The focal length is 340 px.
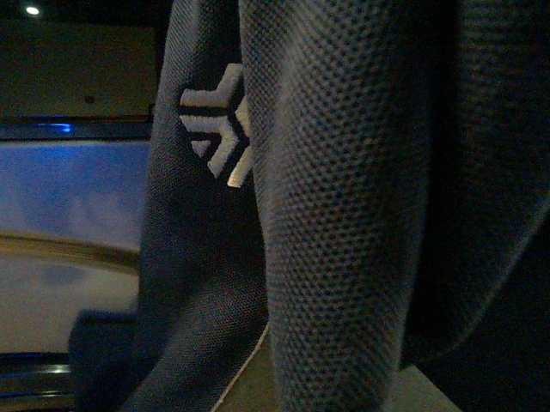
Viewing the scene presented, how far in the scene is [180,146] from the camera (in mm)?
93

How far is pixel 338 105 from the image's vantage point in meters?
0.053

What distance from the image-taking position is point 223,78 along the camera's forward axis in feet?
0.278

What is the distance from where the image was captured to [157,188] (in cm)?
10.1

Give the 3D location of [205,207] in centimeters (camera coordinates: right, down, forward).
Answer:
(-2.0, -0.1, 9.8)

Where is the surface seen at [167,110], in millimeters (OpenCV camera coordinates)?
(-29, -27, 91)

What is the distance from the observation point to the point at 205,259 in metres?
0.101

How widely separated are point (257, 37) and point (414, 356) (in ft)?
0.220

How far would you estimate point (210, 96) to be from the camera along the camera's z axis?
0.086m

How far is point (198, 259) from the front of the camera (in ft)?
0.336

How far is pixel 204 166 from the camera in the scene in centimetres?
9.4

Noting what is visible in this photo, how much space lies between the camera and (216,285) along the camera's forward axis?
10.0 centimetres

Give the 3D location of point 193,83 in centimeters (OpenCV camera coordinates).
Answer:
(-2.0, -3.2, 8.5)
